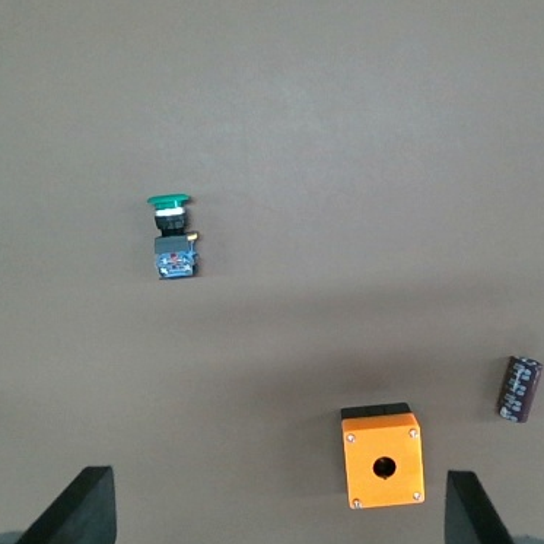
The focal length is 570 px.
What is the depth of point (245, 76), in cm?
53.7
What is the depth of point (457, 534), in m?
0.137
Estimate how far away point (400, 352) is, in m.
0.579
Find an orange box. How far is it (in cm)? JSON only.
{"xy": [381, 460], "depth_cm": 54.6}
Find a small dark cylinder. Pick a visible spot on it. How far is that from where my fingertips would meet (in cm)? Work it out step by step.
Where the fingertips would meet: pixel (285, 484), depth ≈ 16.4 cm
Small dark cylinder: pixel (519, 388), depth ≈ 56.4 cm
Ahead = object depth − fingertip depth = 56.4 − 16.4 = 40.0 cm
Right of the fingertips ≈ 20.8 cm
Down from the fingertips ≈ 5.0 cm
Distance = √(ahead² + right² + down²) = √(40.0² + 20.8² + 5.0²) = 45.4 cm
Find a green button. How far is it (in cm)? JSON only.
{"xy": [171, 234], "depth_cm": 53.5}
